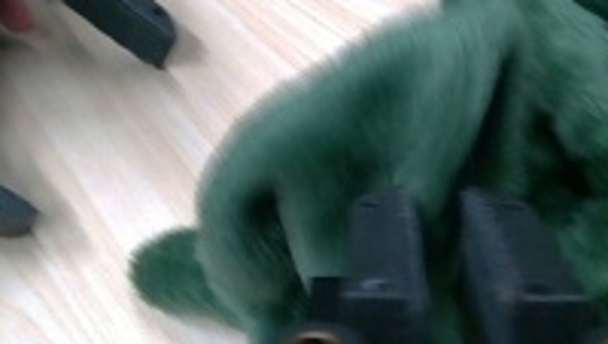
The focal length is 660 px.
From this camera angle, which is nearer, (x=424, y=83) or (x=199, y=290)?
(x=424, y=83)

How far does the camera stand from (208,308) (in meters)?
0.177

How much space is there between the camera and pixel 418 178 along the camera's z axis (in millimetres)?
104

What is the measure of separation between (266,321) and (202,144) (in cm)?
10.2

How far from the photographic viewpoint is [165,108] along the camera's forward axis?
0.238m

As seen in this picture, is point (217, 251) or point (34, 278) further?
point (34, 278)

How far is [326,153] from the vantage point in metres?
0.109

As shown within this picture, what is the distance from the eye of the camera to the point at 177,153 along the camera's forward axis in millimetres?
223

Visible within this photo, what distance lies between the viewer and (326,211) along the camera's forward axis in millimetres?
110

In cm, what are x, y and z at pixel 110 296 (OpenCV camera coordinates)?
(-5.4, 3.6, 19.3)

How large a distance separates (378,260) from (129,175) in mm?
156

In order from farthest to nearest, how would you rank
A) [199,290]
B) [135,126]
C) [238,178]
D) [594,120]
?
[135,126] > [199,290] > [594,120] > [238,178]

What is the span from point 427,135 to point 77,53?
20.1cm

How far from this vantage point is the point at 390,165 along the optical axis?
10.9 centimetres

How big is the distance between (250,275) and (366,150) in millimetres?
32

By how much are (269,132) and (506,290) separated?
0.167 feet

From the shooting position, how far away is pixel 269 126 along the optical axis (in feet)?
0.360

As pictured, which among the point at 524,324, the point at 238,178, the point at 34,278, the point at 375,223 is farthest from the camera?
the point at 34,278

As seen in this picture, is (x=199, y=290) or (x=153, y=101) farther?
(x=153, y=101)

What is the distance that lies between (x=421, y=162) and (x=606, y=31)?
0.075 metres

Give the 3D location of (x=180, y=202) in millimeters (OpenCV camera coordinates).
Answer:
(-37, 10, 209)

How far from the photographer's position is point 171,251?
0.599 ft

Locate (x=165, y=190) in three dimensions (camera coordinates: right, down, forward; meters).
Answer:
(-0.043, 0.006, 0.214)
